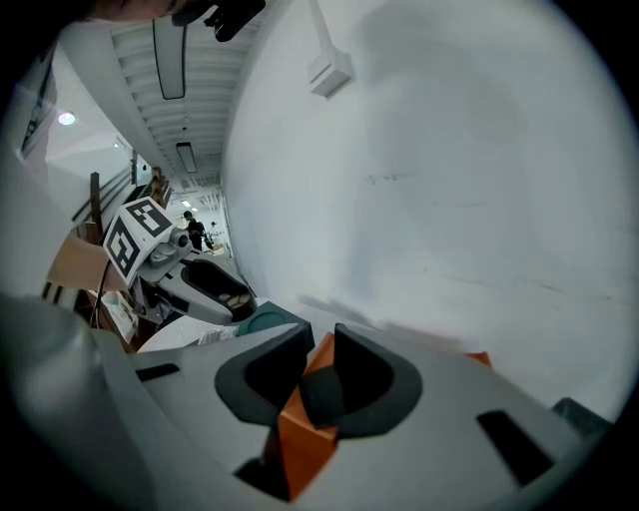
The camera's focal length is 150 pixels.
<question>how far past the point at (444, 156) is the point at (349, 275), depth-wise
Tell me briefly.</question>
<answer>Estimated 21.0 centimetres.</answer>
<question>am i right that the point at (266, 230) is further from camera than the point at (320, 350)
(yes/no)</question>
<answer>Yes.</answer>
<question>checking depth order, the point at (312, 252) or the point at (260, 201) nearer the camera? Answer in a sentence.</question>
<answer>Pretty sure it's the point at (312, 252).</answer>
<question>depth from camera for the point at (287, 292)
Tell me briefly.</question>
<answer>Somewhere near 77.2 centimetres.</answer>
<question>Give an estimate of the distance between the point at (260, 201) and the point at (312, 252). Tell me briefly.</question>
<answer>Straight line: 52.7 centimetres.</answer>
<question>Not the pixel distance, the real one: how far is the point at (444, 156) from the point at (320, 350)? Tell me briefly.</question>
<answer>About 32.0 centimetres apart.</answer>
